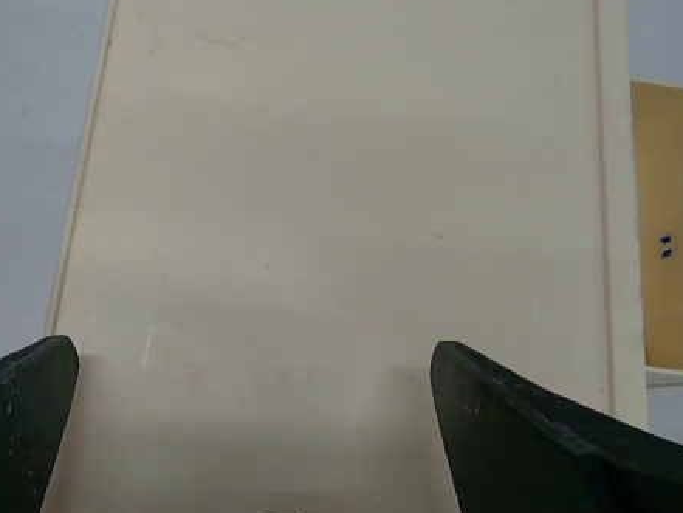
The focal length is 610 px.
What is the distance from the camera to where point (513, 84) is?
20.5 centimetres

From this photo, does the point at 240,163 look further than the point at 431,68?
No

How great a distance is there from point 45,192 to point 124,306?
0.917ft

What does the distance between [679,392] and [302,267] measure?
1.237 feet

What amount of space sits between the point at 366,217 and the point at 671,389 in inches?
14.13

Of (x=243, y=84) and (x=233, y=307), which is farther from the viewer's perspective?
(x=243, y=84)

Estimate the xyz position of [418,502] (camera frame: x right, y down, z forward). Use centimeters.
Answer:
(2.0, 6.6, 16.1)

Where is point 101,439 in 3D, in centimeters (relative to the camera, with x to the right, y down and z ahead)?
(-6.2, 4.8, 15.0)

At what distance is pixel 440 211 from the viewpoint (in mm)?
187

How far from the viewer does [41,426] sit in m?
0.12

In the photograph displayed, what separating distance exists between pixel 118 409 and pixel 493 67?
157 millimetres

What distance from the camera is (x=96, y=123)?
6.88 inches

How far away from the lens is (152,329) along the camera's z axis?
0.16 metres

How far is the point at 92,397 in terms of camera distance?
5.99 inches

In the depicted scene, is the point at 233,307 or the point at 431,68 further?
the point at 431,68

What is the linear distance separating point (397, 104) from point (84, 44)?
33.0cm

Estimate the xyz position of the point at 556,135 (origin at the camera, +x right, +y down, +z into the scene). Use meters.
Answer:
(0.068, -0.038, 0.201)

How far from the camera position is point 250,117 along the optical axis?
185 millimetres

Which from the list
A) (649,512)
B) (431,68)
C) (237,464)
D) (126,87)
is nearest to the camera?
(649,512)

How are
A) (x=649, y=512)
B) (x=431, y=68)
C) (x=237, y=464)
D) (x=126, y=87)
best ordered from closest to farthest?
(x=649, y=512), (x=237, y=464), (x=126, y=87), (x=431, y=68)

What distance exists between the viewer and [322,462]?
0.16 m

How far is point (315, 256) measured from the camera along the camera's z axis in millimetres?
176

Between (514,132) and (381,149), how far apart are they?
0.04 metres
